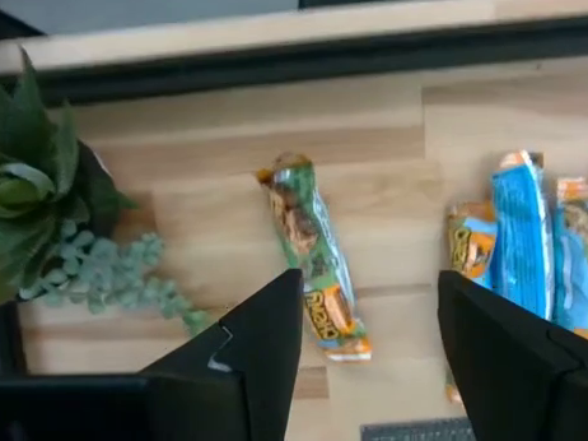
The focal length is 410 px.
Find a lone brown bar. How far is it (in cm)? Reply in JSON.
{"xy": [315, 259], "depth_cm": 24.4}
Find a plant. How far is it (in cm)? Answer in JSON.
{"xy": [12, 200], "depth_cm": 17.8}
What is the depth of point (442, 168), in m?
0.258
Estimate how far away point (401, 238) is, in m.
0.263
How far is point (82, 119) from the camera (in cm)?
25.8
